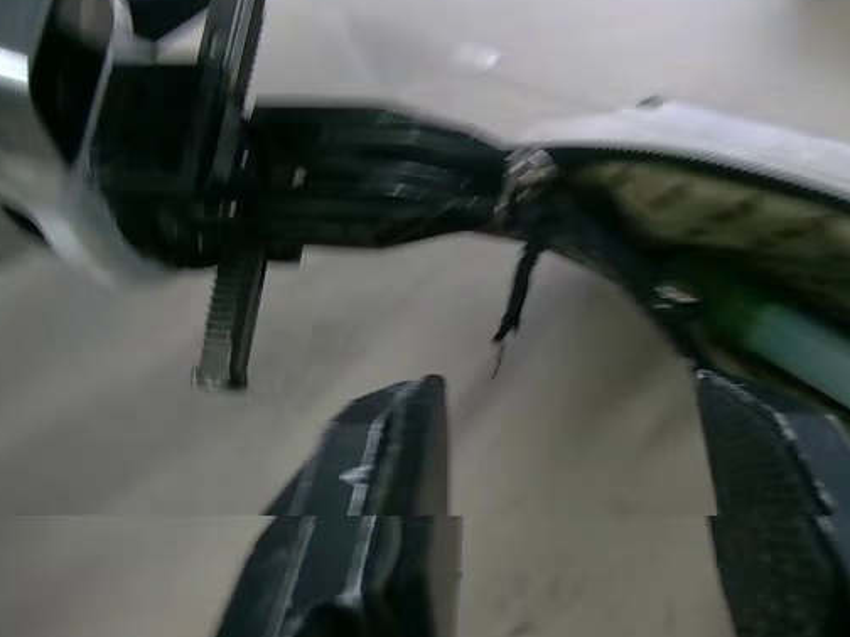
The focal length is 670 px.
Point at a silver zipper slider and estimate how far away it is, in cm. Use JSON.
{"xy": [532, 169], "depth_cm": 16.2}
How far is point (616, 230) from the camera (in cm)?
16.3
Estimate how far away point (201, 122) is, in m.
0.158
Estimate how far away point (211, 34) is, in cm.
16.5
